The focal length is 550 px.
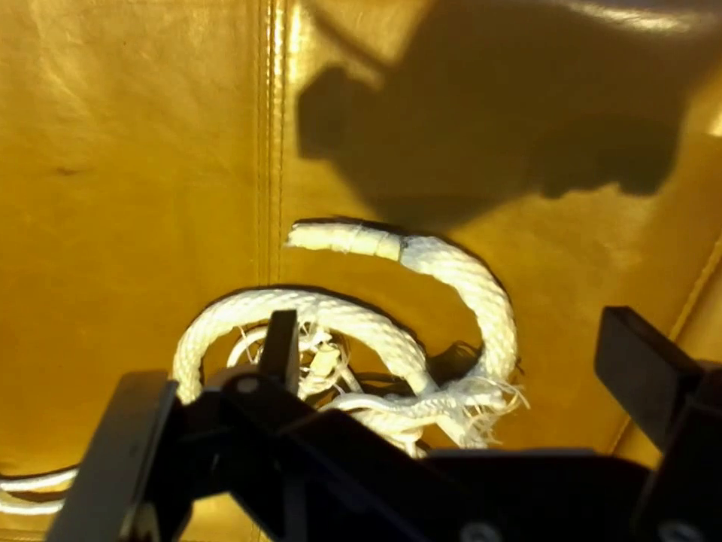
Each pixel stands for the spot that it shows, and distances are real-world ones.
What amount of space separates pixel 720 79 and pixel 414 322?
0.177 m

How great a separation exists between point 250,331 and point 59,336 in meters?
0.125

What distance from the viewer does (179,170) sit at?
0.907ft

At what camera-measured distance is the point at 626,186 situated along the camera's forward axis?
25.6 centimetres

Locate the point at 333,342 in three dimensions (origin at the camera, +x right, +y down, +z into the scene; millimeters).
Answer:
(-16, 41, 315)

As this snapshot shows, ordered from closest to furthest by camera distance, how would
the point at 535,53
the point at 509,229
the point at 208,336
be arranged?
the point at 535,53 < the point at 509,229 < the point at 208,336

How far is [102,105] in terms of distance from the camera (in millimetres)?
265

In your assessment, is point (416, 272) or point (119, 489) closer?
point (119, 489)

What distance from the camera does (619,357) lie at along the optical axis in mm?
151

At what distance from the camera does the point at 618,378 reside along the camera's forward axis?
0.152 m

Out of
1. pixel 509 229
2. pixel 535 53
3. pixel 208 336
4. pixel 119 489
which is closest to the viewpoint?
pixel 119 489

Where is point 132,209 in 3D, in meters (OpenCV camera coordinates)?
(-0.121, -0.032, 0.290)

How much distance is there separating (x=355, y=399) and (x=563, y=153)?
0.553ft

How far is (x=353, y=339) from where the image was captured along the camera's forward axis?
12.24 inches

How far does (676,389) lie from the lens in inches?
4.84

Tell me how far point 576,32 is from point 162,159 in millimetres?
199

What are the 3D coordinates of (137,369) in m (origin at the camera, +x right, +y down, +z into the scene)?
(-0.140, 0.062, 0.343)

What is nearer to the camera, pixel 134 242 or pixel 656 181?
pixel 656 181

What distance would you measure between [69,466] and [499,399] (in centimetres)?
30.5

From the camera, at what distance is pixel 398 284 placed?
295 mm

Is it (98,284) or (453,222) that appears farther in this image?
(98,284)

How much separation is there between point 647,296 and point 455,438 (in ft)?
0.414

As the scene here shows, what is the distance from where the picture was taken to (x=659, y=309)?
0.279m
